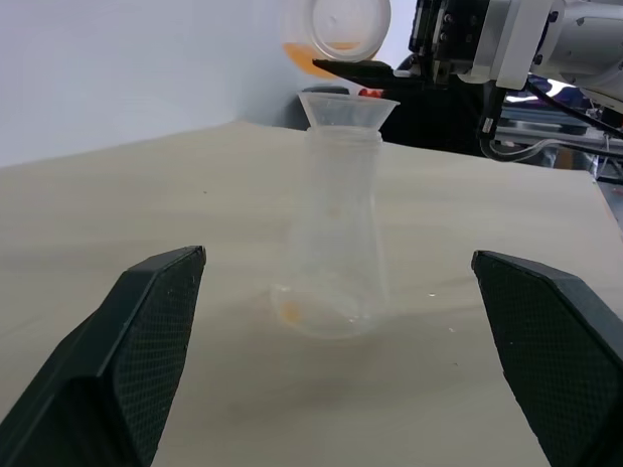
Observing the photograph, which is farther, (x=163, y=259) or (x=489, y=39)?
(x=489, y=39)

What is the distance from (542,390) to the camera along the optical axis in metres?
0.073

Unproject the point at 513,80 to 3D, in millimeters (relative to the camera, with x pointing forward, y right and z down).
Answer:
(240, 123, -94)

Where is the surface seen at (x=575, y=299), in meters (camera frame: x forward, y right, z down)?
(0.069, 0.046, 0.012)

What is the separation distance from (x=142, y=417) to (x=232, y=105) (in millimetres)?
846

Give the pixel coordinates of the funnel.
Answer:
[346,108]

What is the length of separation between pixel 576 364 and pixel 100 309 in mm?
80

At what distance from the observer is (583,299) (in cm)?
6.9

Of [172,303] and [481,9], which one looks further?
[481,9]

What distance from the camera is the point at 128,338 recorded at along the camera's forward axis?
0.061 meters

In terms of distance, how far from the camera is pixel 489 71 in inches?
9.71

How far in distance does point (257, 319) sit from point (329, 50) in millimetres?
196

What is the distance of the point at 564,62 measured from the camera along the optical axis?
9.87 inches

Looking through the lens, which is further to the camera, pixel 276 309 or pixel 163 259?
pixel 276 309

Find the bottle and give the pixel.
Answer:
(332, 236)

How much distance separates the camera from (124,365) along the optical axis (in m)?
0.060

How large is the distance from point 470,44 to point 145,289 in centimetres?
25.2

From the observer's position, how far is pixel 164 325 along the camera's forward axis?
0.241 feet

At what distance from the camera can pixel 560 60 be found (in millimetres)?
249
